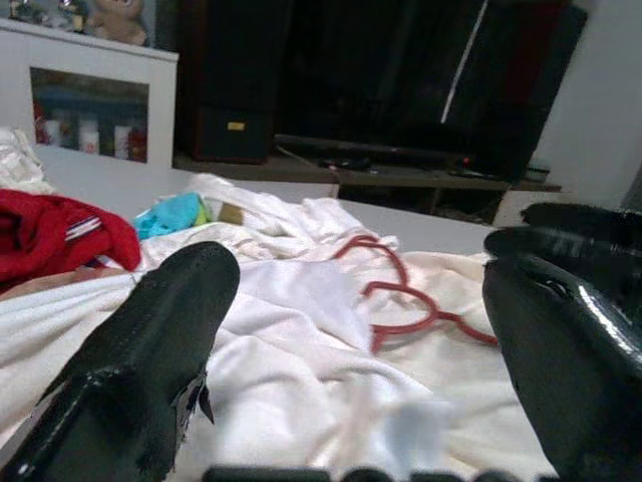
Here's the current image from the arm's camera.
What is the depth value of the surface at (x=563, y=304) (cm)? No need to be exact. 7
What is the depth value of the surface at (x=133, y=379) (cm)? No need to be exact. 6
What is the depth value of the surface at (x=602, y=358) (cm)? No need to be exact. 6
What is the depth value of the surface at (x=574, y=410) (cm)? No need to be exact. 7
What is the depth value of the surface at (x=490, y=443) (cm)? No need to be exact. 22
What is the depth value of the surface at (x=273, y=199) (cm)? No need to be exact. 50
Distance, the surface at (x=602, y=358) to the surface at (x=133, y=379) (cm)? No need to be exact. 7
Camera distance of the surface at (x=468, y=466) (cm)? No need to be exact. 21
